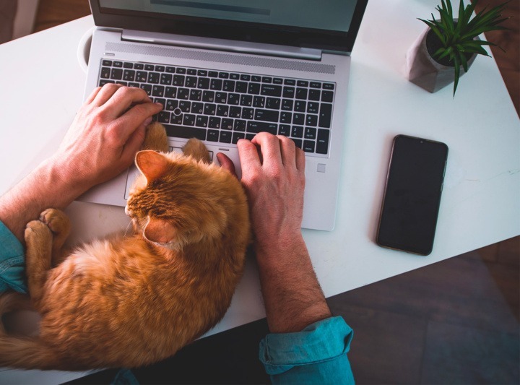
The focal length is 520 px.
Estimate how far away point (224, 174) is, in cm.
72.2
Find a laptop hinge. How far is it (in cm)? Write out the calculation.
Position in the image: (222, 44)
Edge pixels: (121, 34), (321, 55)
Size in the image = √((321 − 121)² + (55 − 34)²) = 201 px
True size ≈ 28.7 cm
Depth = focal length × true size ÷ size in the image = 520 × 28.7 ÷ 201 = 74.2 cm
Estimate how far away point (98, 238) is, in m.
0.739
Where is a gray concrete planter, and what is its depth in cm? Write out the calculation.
Position in the image: (429, 66)
Edge pixels: (408, 50), (452, 82)
Size in the image = √((452 − 408)² + (82 − 50)²) = 54 px
True size ≈ 7.8 cm
Depth = focal length × true size ÷ size in the image = 520 × 7.8 ÷ 54 = 75.1 cm
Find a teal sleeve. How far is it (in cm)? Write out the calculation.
Position in the image: (310, 354)
Edge pixels: (261, 361), (349, 348)
Size in the image = √((349 − 261)² + (361 − 348)²) = 89 px
True size ≈ 11.7 cm
Depth = focal length × true size ÷ size in the image = 520 × 11.7 ÷ 89 = 68.4 cm
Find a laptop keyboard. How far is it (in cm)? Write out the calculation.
Position in the image: (230, 102)
Edge pixels: (100, 79), (330, 120)
Size in the image = √((330 − 100)² + (120 − 79)²) = 234 px
True size ≈ 33.5 cm
Depth = focal length × true size ÷ size in the image = 520 × 33.5 ÷ 234 = 74.4 cm
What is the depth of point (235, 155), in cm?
74.6
